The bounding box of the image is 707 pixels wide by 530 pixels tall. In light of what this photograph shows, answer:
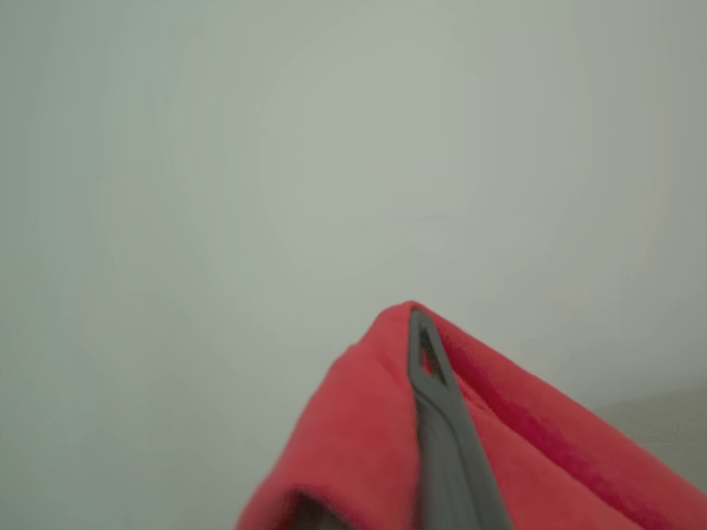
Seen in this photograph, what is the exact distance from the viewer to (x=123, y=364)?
66.0cm

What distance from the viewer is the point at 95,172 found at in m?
0.617

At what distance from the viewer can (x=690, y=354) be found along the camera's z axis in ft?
1.716

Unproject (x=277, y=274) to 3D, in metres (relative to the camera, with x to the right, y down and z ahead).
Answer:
(-0.113, 0.015, 0.601)

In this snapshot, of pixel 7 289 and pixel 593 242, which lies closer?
pixel 593 242

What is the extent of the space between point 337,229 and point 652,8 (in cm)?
49.5

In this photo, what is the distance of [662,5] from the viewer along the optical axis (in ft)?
1.515

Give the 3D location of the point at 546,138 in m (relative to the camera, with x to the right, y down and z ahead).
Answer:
(0.254, -0.169, 0.513)

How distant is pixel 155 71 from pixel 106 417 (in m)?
0.538

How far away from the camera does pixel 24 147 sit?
627 millimetres

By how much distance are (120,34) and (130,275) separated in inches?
12.86

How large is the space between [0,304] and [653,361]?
1.019 meters

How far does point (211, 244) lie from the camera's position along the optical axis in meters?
0.608

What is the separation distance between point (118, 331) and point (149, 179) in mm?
240

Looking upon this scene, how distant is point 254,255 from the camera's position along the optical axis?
0.602 meters

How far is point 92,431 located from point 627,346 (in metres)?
0.870

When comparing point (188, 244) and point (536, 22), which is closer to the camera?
point (536, 22)

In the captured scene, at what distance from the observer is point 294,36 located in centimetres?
54.4

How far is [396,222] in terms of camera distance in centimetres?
56.3

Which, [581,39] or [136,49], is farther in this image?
[136,49]

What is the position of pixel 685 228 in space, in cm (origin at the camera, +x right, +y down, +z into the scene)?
(45.8, -5.3, 49.7)
